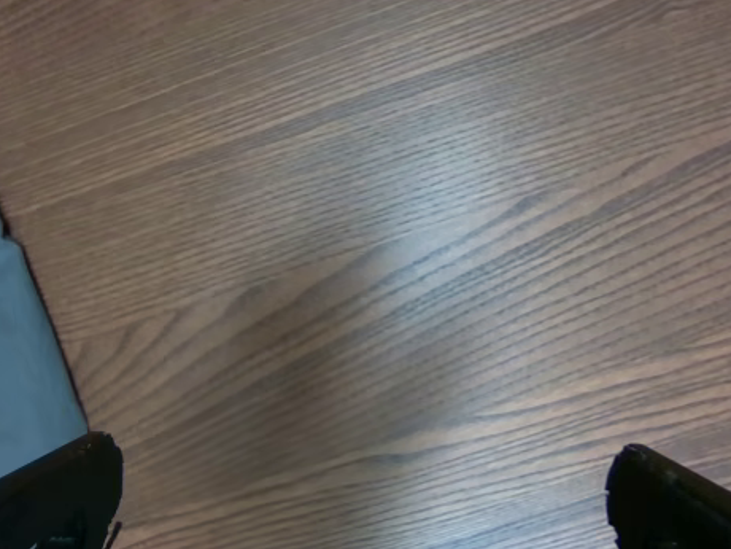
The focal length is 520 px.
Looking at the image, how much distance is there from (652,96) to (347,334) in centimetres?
24.2

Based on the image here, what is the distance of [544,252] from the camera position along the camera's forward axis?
0.32 meters

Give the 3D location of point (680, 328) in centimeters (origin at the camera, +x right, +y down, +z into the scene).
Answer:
(19.8, 3.4, 32.1)

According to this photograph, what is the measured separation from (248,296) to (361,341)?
7.7cm

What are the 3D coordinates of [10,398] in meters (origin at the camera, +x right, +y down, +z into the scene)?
(-0.211, 0.074, 0.304)

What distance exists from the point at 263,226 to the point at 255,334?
0.225 ft

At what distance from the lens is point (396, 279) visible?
32.5 cm

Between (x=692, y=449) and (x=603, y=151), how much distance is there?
19.6cm

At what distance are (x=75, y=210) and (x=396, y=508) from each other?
0.28 metres

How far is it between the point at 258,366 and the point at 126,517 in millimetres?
131

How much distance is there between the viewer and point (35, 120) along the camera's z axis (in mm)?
330

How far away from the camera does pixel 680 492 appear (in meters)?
0.07

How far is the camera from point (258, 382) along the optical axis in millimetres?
327

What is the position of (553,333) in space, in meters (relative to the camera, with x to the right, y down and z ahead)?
(0.118, 0.037, 0.323)

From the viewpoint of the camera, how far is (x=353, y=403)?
326 millimetres

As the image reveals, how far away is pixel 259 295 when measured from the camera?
32.7cm

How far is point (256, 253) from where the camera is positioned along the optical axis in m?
0.33

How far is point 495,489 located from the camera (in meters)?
0.32
